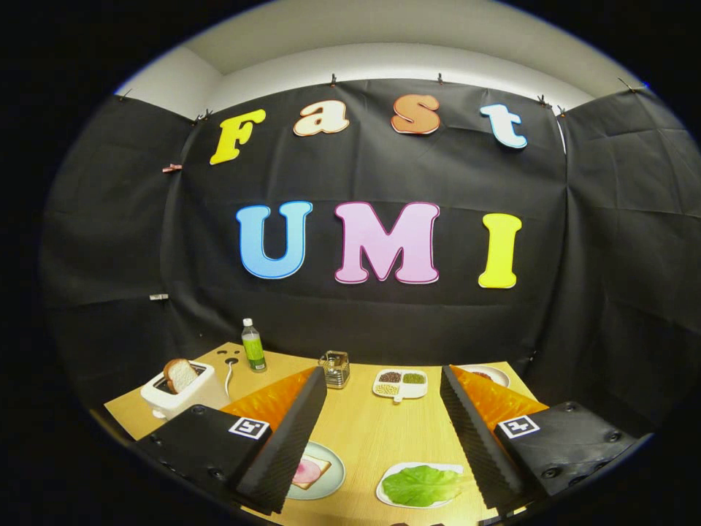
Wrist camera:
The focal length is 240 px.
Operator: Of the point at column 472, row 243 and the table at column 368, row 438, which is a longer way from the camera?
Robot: point at column 472, row 243
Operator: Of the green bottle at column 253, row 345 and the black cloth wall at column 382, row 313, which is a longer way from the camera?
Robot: black cloth wall
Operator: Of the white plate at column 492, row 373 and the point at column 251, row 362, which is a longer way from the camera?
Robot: point at column 251, row 362
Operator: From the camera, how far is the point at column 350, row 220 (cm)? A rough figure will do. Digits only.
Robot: 82
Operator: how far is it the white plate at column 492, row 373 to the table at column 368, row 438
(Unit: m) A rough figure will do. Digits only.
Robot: 0.46
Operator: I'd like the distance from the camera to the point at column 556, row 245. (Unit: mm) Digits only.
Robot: 688
